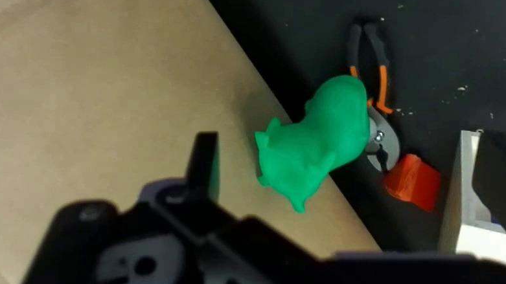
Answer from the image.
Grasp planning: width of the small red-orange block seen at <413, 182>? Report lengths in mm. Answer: About 57 mm.
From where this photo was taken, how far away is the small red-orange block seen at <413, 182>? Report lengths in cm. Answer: About 48.2 cm.
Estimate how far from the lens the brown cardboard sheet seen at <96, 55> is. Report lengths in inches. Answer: About 15.3 in.
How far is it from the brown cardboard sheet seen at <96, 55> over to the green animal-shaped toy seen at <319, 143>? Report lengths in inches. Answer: About 8.1 in.
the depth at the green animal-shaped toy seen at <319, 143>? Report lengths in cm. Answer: About 42.6 cm.
